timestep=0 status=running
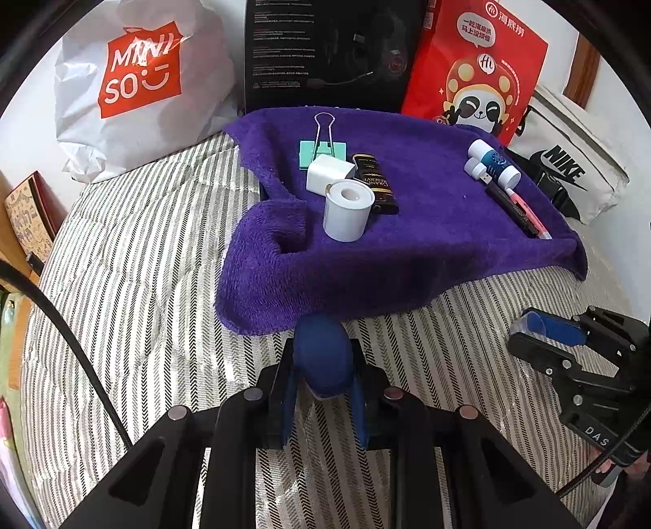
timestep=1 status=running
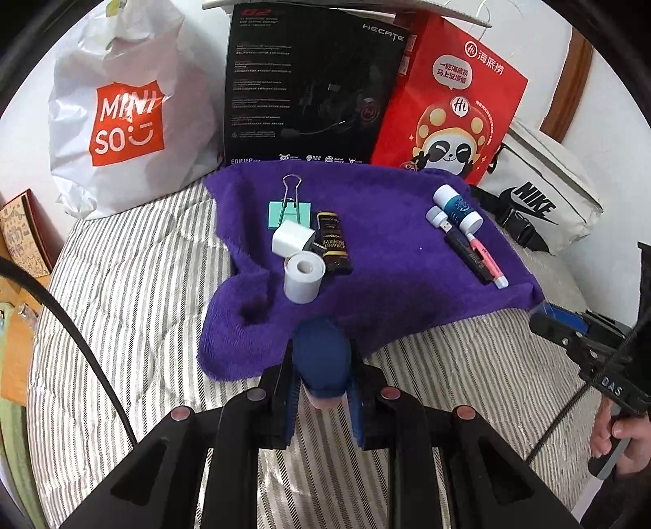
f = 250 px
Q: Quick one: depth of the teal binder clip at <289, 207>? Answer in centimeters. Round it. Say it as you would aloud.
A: Twenty-four centimetres
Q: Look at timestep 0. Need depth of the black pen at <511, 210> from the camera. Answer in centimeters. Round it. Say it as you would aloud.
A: Twenty-one centimetres
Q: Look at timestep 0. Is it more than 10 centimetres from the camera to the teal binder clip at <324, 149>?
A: Yes
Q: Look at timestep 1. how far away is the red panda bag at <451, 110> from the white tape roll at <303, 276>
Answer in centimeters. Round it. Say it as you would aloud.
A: Thirty-two centimetres
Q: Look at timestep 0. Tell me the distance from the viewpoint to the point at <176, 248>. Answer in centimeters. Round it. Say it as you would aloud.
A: Fifteen centimetres
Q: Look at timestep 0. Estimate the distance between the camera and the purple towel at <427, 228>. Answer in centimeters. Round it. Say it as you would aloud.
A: Eighteen centimetres
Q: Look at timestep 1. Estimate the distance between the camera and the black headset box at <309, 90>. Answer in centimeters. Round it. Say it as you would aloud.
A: Twenty-three centimetres
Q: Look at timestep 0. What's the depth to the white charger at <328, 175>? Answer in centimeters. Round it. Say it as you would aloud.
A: Sixteen centimetres
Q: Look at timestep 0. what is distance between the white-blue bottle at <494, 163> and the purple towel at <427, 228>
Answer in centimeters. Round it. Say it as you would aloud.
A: Eighteen centimetres
